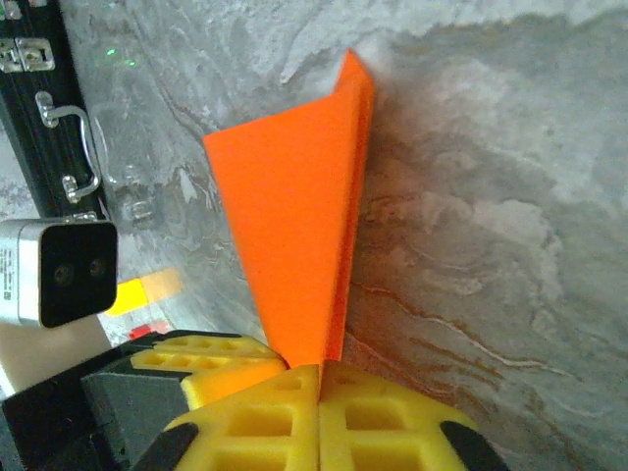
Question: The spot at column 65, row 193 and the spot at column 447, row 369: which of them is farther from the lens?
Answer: the spot at column 65, row 193

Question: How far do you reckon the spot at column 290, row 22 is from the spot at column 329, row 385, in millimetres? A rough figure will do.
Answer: roughly 83 millimetres

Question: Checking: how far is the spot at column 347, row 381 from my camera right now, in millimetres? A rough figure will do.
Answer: roughly 80 millimetres

